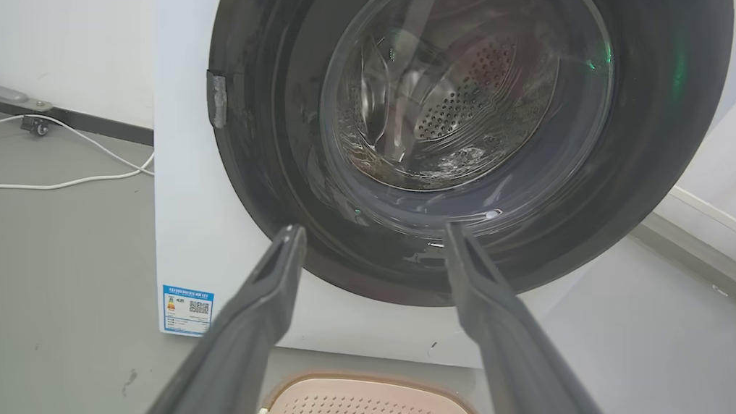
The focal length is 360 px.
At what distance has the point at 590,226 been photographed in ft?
1.406

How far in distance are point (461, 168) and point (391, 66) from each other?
0.549 ft

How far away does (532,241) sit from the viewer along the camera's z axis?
45.4 cm

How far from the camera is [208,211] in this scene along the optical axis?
1.436ft

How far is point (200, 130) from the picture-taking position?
37.5 cm

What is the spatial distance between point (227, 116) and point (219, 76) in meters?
0.037

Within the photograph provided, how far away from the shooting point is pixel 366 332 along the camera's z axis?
23.89 inches

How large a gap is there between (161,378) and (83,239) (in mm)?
373

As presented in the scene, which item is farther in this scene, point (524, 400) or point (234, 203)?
point (234, 203)

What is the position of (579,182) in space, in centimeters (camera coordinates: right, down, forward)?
(25.3, -3.0, 41.3)

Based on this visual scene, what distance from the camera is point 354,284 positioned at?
475 mm

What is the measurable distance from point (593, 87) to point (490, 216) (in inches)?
7.48

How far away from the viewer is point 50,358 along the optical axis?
1.742 feet

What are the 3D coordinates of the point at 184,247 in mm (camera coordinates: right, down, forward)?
(-241, 53, 472)

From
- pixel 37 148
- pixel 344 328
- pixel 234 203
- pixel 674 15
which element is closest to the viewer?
pixel 674 15

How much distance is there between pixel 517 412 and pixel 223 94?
1.098 feet

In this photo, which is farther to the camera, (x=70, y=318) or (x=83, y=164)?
(x=83, y=164)

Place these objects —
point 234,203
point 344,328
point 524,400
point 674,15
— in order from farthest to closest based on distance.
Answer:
point 344,328, point 234,203, point 674,15, point 524,400

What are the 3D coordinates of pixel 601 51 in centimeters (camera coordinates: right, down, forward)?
(23.0, -15.4, 33.6)

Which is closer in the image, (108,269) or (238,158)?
(238,158)

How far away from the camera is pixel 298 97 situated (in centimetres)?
34.8

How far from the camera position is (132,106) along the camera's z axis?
100.4cm

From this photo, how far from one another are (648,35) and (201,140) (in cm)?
45.2
